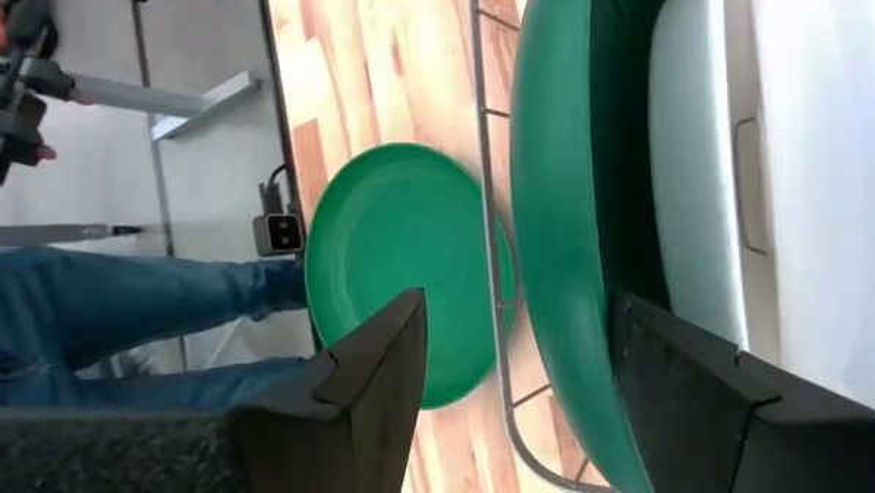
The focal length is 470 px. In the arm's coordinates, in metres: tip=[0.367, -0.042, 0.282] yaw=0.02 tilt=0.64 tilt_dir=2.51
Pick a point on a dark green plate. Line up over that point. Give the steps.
Dark green plate: pixel (396, 231)
Where the gripper would land: (681, 260)
Gap right in the picture ≈ -0.269 m
Gap up in the picture ≈ 0.024 m
Picture right, in the arm's axes = (cos(yaw), sin(yaw)) = (cos(0.02), sin(0.02)) = (1.000, 0.020)
Picture up, in the arm's axes = (-sin(yaw), cos(yaw)) = (-0.020, 1.000)
Move = gap right × picture right + gap up × picture up = -0.269 × (1.000, 0.020) + 0.024 × (-0.020, 1.000) = (-0.269, 0.019) m
Target = tip + move = (0.367, -0.042) + (-0.269, 0.019) = (0.098, -0.023) m
Distance to move = √((-0.269)² + 0.019²) = 0.270 m
Lined up before moving (within 0.02 m)? 0.270 ≥ 0.02, so no
